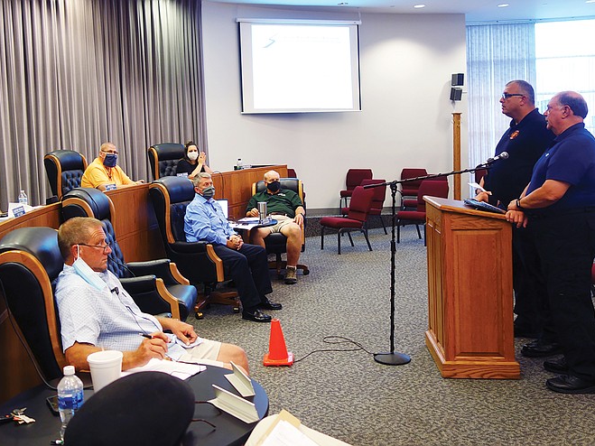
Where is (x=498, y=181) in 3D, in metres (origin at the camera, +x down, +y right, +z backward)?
(-0.27, 1.31, -4.26)

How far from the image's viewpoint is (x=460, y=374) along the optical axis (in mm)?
3683

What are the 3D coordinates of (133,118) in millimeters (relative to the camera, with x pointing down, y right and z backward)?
(-1443, -2275, -8902)

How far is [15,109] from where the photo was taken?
6.71 metres

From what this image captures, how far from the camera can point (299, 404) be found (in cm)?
343

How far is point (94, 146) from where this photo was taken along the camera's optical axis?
8.11 meters

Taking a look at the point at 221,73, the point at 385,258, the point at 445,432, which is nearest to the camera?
the point at 445,432

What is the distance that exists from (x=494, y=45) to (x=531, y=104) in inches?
372

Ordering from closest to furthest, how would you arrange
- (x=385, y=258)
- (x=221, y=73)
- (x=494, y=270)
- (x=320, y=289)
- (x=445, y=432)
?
(x=445, y=432) < (x=494, y=270) < (x=320, y=289) < (x=385, y=258) < (x=221, y=73)

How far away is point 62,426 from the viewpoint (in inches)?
72.2

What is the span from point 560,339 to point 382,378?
99 cm

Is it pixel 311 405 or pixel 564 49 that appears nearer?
pixel 311 405

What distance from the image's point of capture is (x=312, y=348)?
441cm

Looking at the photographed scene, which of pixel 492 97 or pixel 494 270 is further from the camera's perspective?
pixel 492 97

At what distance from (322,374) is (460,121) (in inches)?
347

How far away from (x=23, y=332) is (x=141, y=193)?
10.6 feet

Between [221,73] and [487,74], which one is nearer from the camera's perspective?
[221,73]

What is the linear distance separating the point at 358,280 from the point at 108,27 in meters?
4.72

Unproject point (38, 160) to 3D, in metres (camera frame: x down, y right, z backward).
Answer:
(-0.70, -2.88, -7.11)

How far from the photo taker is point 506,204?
4.27 meters

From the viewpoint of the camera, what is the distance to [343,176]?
11668 mm

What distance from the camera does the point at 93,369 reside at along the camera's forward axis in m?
1.96

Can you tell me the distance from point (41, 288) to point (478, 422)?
209 centimetres
